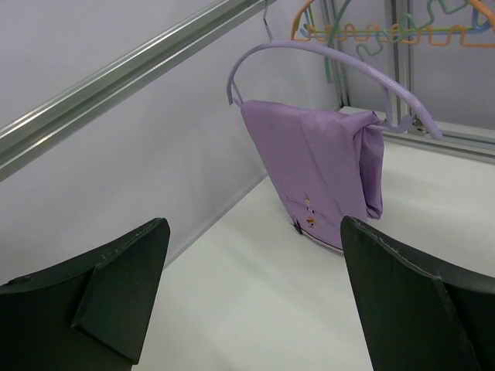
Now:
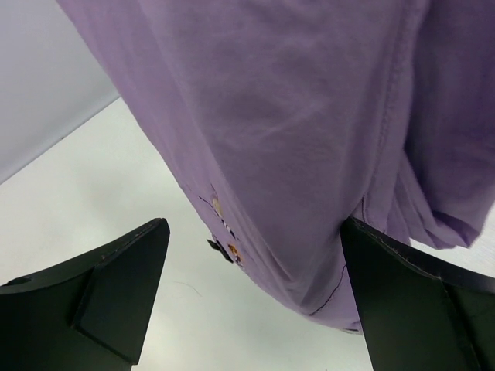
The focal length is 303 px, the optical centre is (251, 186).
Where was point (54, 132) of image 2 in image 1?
[221, 207]
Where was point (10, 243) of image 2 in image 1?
[214, 280]
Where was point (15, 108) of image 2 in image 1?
[205, 192]
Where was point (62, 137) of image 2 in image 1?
[226, 211]
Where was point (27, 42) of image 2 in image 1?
[218, 151]
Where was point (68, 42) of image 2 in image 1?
[237, 148]
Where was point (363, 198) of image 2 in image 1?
moved
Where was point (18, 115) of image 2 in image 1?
[206, 196]
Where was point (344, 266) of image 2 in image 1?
moved
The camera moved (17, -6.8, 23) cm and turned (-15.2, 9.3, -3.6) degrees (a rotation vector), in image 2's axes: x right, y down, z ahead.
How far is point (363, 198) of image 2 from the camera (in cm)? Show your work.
Same point in image 1: it moved, so can't triangulate
Estimated depth ≈ 13.8 cm
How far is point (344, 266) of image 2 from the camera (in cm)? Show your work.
Same point in image 1: it moved, so can't triangulate
Estimated depth ≈ 15.4 cm
